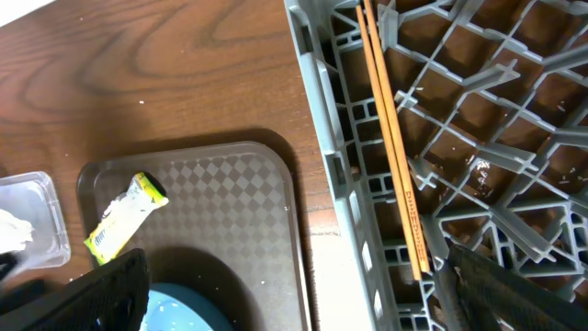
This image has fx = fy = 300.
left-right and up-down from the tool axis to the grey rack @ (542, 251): right: 142 mm; down: 43 mm
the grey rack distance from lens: 167 mm
